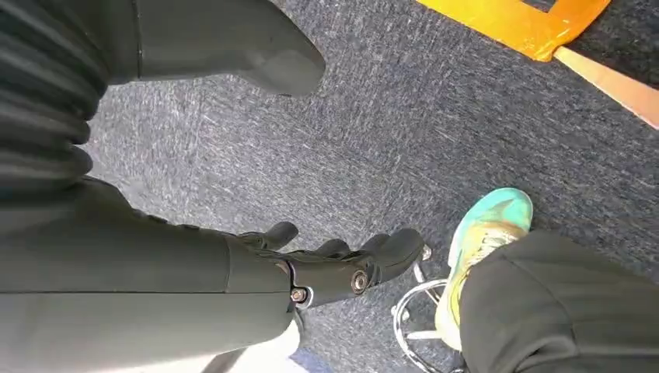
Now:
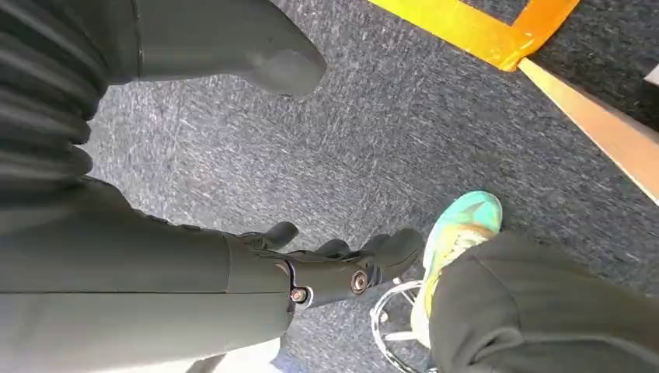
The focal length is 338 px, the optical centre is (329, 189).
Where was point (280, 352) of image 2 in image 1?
[299, 347]
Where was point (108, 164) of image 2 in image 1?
[131, 159]
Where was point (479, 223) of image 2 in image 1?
[508, 221]
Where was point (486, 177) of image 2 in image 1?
[515, 173]
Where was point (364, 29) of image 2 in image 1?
[388, 20]
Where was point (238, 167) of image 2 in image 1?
[259, 162]
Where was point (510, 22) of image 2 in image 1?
[546, 9]
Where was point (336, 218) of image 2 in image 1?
[357, 215]
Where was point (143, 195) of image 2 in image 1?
[165, 190]
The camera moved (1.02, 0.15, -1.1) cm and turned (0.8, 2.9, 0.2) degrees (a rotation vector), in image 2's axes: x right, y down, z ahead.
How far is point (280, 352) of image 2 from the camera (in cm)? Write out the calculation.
Match in image 1: (299, 347)
Lens distortion: small
Corrected for the turn = (299, 347) rotated by (-0.8, -2.9, -0.2) degrees = (282, 354)
Disparity in x = 282 − 280 = 2 px, too small to triangulate
Estimated depth ≈ 109.0 cm
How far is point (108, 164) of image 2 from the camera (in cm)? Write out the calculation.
Match in image 1: (131, 159)
Lens distortion: small
Corrected for the turn = (131, 159) rotated by (-0.8, -2.9, -0.2) degrees = (107, 164)
Disparity in x = 107 − 108 = -1 px, too small to triangulate
Estimated depth ≈ 100.8 cm
